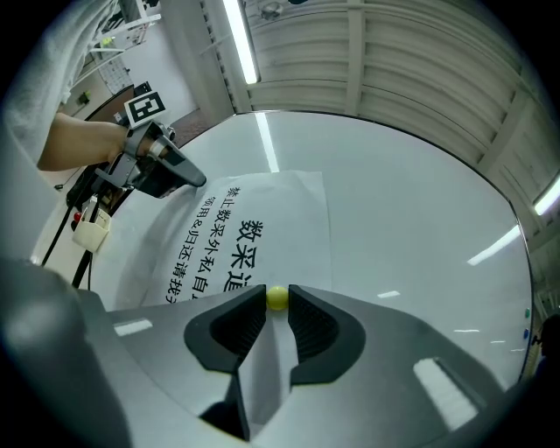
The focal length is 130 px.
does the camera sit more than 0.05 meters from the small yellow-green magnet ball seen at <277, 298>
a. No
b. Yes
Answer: b. Yes
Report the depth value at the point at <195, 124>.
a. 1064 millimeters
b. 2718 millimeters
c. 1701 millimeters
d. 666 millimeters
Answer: b. 2718 millimeters
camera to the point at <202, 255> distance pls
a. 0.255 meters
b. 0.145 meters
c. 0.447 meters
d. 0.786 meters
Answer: b. 0.145 meters
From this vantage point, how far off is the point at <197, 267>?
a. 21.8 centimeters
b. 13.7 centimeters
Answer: b. 13.7 centimeters
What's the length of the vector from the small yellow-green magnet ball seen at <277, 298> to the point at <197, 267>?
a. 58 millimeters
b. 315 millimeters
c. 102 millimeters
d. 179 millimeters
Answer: c. 102 millimeters
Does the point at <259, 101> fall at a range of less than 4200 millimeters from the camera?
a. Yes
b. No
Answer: a. Yes
